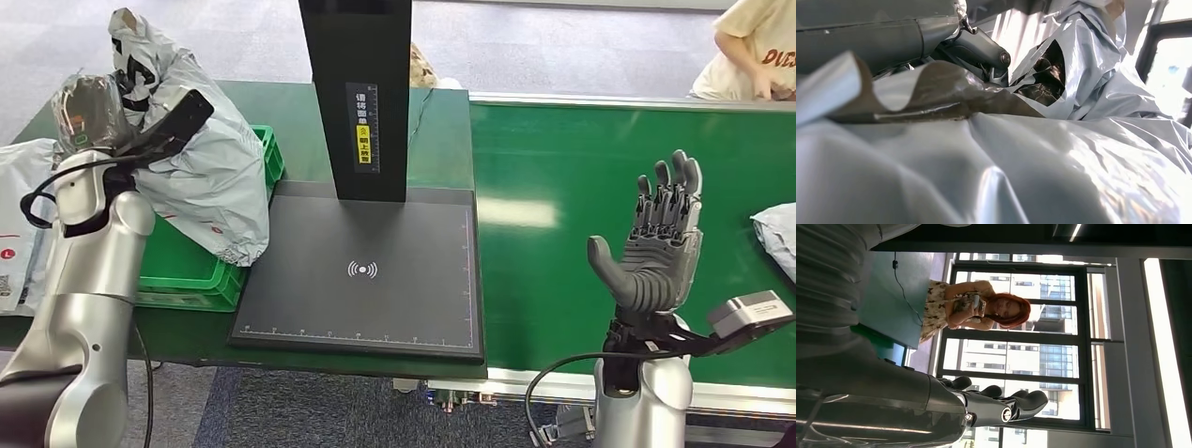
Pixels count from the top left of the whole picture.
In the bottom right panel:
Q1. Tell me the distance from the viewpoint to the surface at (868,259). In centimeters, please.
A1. Somewhere near 50.6 centimeters.

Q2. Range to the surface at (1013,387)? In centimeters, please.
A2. 287.4 centimeters.

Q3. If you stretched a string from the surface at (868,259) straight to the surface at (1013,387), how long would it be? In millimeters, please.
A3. About 2607 millimeters apart.

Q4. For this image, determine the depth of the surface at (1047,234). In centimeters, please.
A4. Approximately 44.7 centimeters.

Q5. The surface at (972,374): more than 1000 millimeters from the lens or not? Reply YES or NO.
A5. YES.

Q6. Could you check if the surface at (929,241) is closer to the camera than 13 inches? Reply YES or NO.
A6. NO.

